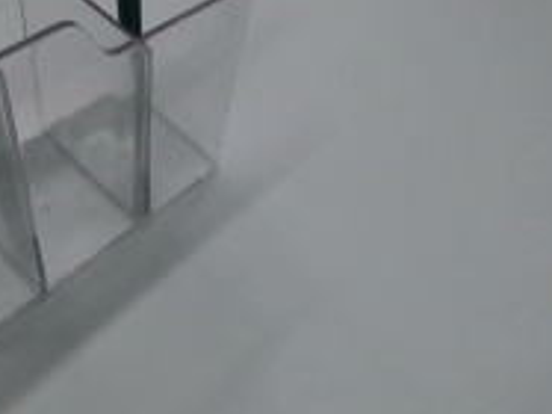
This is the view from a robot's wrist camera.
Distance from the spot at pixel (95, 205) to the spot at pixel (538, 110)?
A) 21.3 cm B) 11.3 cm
A
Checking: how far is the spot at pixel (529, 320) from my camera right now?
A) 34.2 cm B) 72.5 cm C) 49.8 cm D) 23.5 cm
D
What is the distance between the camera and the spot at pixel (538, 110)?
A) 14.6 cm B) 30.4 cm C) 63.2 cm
B
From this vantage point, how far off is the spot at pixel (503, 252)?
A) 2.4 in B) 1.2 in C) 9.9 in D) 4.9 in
C
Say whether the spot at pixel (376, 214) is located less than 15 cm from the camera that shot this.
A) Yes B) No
B
